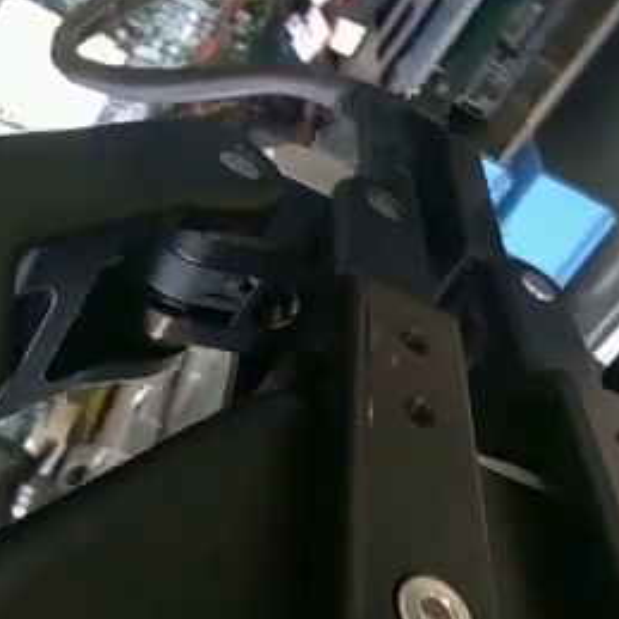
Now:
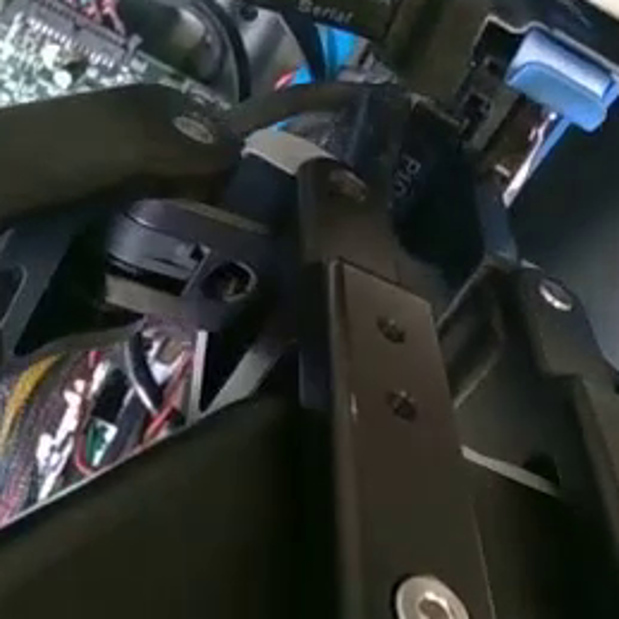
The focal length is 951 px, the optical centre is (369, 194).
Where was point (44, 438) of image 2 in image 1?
hidden
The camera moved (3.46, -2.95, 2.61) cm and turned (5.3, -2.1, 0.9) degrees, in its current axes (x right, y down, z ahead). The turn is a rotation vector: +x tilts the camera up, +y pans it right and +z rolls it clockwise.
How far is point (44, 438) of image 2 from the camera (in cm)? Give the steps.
In image 1: hidden, so can't triangulate
Estimated depth ≈ 27.9 cm
